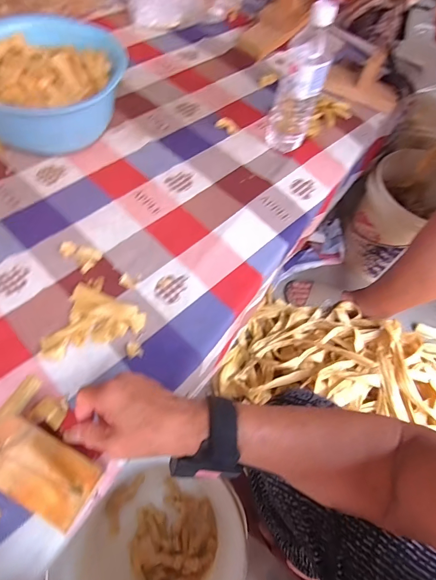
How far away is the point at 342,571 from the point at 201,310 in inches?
12.66

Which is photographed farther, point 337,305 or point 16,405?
point 337,305

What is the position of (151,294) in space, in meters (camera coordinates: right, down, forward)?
(-0.093, 0.007, 0.475)

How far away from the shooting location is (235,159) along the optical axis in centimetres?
65.3

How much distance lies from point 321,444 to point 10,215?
53.0cm

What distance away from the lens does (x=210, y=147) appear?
2.181ft

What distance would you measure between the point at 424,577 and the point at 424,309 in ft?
2.905

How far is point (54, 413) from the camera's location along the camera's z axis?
0.373 m

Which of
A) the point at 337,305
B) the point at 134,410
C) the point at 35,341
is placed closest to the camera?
the point at 134,410

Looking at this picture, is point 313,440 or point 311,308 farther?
point 311,308

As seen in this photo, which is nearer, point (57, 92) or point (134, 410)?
point (134, 410)

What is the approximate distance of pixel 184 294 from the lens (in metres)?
0.480

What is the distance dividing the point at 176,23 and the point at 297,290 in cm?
76.1

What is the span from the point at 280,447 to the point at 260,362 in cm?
52.2

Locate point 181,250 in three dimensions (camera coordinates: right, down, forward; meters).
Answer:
(-0.055, -0.059, 0.522)

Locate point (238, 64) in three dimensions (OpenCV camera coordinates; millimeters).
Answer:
(50, -555, 885)

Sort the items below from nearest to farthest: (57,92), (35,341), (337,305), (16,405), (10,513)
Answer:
(10,513) < (16,405) < (35,341) < (57,92) < (337,305)

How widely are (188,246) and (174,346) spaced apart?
168 millimetres

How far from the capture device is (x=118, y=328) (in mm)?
432

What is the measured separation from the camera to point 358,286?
1.061 meters

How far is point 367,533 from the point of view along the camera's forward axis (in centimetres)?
31.5

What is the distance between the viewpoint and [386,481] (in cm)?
28.1

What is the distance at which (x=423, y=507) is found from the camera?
0.794 ft
